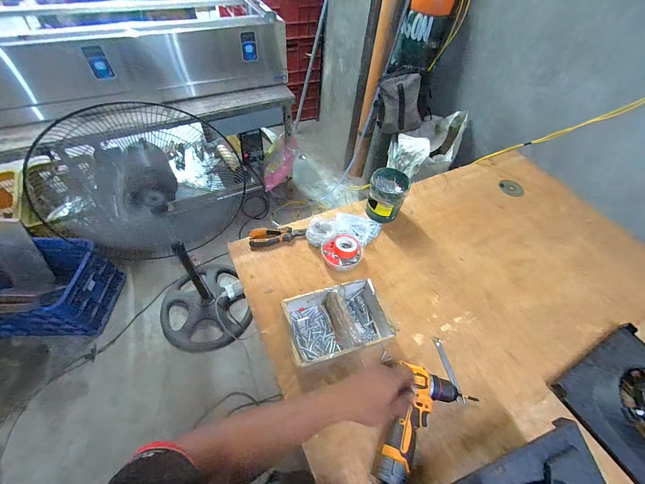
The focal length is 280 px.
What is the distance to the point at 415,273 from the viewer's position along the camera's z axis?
76.7 centimetres

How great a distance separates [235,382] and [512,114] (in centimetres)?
174.1

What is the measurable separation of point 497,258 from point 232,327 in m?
1.223

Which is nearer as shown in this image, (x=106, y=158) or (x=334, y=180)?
(x=106, y=158)

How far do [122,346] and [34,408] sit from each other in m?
0.362

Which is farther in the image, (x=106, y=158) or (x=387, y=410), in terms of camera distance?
(x=106, y=158)

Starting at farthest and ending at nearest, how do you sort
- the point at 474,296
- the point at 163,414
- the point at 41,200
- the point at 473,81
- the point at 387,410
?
the point at 41,200, the point at 163,414, the point at 473,81, the point at 474,296, the point at 387,410

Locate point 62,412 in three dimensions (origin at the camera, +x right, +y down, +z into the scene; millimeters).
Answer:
(-1123, 736, 1200)

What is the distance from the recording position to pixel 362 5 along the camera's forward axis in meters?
1.434

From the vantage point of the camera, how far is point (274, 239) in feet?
2.587

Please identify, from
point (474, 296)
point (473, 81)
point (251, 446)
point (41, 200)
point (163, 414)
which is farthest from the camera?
point (41, 200)

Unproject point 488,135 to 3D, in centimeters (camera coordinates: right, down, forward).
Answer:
(73.0, -46.9, 122.5)

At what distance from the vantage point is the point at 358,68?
1.656 meters

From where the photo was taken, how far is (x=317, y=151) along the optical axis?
2.334 m

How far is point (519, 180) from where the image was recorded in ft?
3.479

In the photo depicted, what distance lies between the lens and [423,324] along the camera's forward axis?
687mm

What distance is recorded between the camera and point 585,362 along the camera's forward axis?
64.8 centimetres

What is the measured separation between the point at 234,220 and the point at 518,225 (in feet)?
4.944

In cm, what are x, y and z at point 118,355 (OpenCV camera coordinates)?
(-98.4, 55.0, 134.4)

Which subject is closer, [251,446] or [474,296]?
[251,446]

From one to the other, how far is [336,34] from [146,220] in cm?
159.2

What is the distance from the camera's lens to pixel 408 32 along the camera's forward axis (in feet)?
3.837

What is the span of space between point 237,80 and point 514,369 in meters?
1.821
